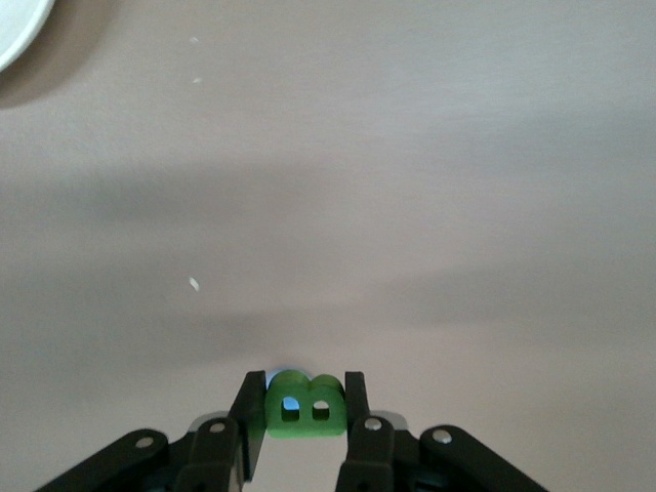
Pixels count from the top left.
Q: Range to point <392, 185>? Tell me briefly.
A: Around 9.2 inches.
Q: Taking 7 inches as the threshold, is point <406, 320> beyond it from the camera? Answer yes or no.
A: Yes
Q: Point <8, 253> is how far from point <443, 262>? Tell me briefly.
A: 10.4 inches
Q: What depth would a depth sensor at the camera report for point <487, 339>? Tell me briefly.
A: About 10.4 inches from the camera.
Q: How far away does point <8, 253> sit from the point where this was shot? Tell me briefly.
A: Roughly 9.3 inches.
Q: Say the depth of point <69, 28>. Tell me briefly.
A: Estimated at 8.1 inches.
